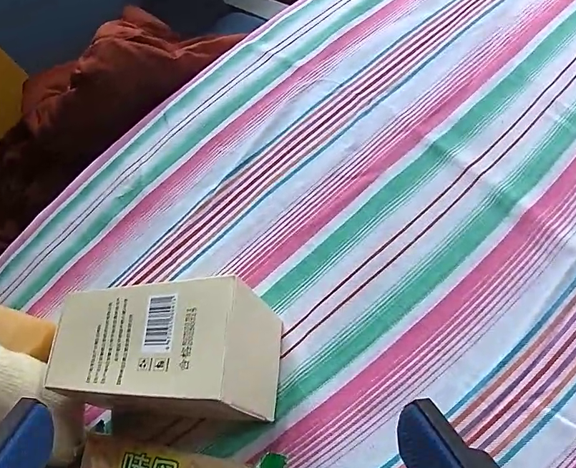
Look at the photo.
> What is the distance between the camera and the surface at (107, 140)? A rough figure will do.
It's 382 mm away.
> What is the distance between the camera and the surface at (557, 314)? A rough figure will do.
It's 160 mm away.
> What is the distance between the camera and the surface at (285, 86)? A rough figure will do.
It's 290 mm away.
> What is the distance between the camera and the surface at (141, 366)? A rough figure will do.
It's 162 mm away.
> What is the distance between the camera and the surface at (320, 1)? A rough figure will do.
It's 330 mm away.
